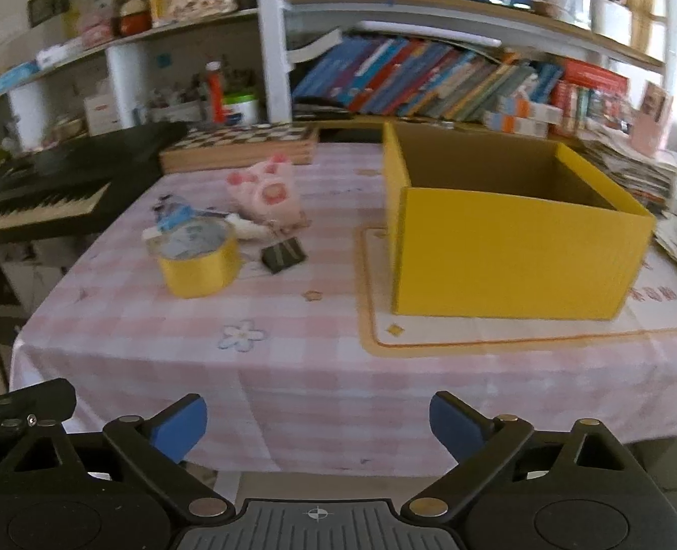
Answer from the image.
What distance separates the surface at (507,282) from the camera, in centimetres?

29.2

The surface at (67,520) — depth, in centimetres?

3.9

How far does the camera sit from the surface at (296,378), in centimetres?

28.0

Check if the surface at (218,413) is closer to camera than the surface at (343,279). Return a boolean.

True

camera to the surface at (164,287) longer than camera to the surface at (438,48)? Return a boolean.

False

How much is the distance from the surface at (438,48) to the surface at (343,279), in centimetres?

64.4

